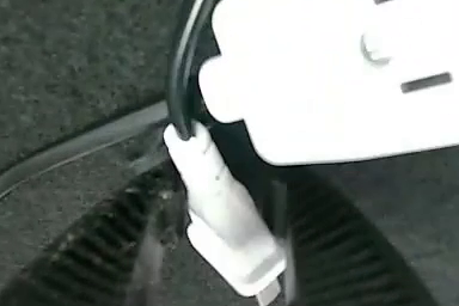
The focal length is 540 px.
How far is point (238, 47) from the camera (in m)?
0.083
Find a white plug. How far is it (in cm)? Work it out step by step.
Position in the image: (228, 228)
Opposite edges: (187, 233), (250, 195)
Apparent size = √((250 - 187)² + (233 - 195)²) = 74 px
Real size ≈ 1.7 cm
Distance from the camera = focal length × real size / apparent size = 540 × 1.7 / 74 = 12.4 cm
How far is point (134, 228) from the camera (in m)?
0.105
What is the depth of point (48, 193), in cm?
13.8
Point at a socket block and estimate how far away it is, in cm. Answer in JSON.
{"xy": [410, 66], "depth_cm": 7.2}
